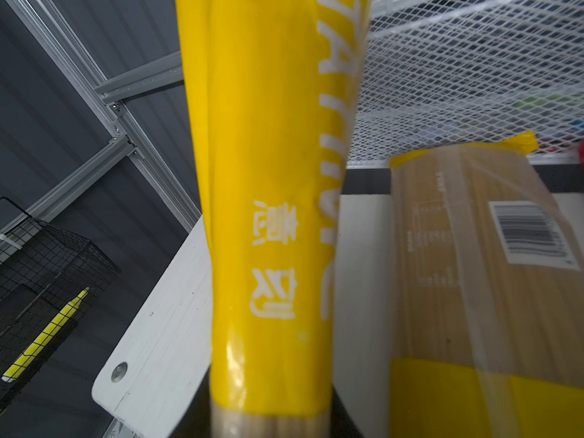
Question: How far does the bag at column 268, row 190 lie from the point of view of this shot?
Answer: That's 2.1 in.

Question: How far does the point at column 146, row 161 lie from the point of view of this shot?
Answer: That's 21.7 in.

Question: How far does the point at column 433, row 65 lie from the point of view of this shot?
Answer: That's 6.9 in.

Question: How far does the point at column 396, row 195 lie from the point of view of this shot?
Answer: That's 7.2 in.

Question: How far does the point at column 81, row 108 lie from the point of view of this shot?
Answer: That's 17.4 in.

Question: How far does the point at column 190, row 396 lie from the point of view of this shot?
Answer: That's 5.9 in.

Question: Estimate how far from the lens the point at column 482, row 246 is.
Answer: It's about 5.3 in away.

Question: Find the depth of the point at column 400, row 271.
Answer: Estimated at 5.8 in.

